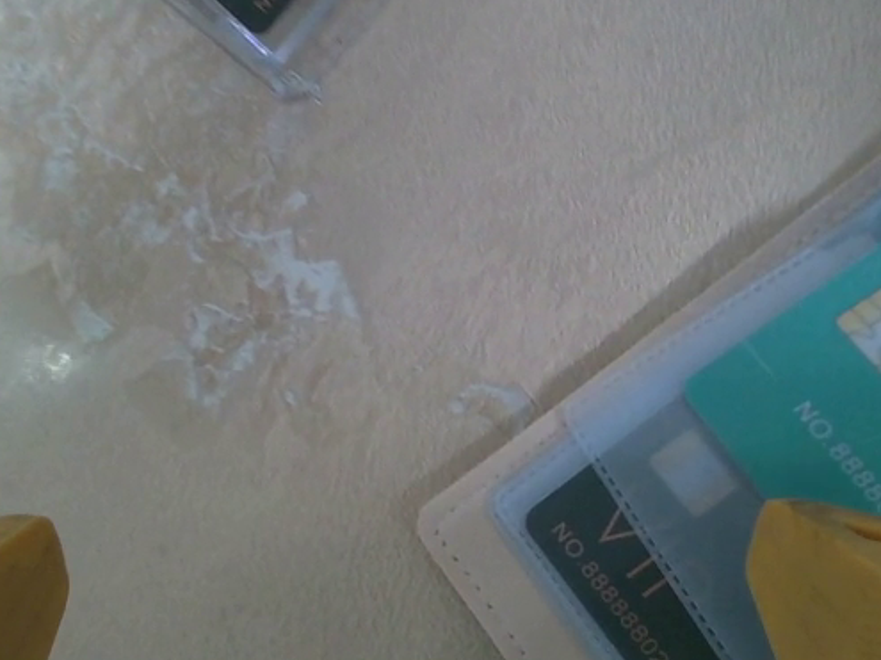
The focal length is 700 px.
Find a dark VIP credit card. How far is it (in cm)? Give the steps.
Location: (575, 527)
Opposite edges: (604, 634), (672, 589)
Span in pixels = √((672 - 604)² + (634 - 589)²) = 82 px
Physical span ≈ 1.3 cm
Distance = focal length × physical span / span in pixels = 700 × 1.3 / 82 = 11.1 cm
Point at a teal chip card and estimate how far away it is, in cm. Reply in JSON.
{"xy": [840, 404], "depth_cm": 10.2}
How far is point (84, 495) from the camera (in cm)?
14.9
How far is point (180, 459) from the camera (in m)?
0.143
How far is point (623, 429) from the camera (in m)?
0.118
